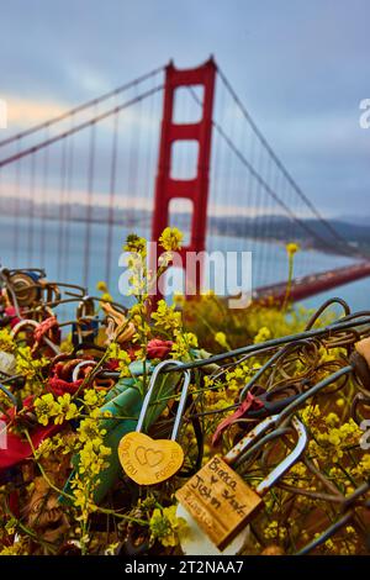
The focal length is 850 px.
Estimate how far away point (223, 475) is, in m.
0.44
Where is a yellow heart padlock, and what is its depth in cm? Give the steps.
Pixel: (149, 449)
Opposite edges: (142, 484), (175, 360)
Size in pixels = √((175 − 142)² + (484 − 360)²) = 128 px
Actual size ≈ 7.2 cm
Depth = focal length × actual size ÷ size in pixels = 850 × 7.2 ÷ 128 = 47.8 cm
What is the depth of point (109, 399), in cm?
53.5
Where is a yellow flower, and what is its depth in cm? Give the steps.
Pixel: (165, 526)
Opposite edges: (164, 507), (168, 544)
Size in pixels = √((168 − 164)² + (544 − 507)²) = 37 px
Actual size ≈ 2.0 cm
Depth = focal length × actual size ÷ size in pixels = 850 × 2.0 ÷ 37 = 45.9 cm
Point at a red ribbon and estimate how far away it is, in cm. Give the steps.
Pixel: (237, 415)
Opposite edges: (212, 438), (257, 397)
Size in pixels = √((257 − 212)² + (438 − 397)²) = 61 px
Actual size ≈ 3.3 cm
Depth = focal length × actual size ÷ size in pixels = 850 × 3.3 ÷ 61 = 46.0 cm
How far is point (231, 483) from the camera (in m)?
0.44
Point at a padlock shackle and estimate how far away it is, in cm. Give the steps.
Pixel: (275, 433)
Opposite edges: (228, 464), (306, 432)
Size in pixels = √((306 − 228)² + (464 − 432)²) = 84 px
Actual size ≈ 4.4 cm
Depth = focal length × actual size ÷ size in pixels = 850 × 4.4 ÷ 84 = 44.5 cm
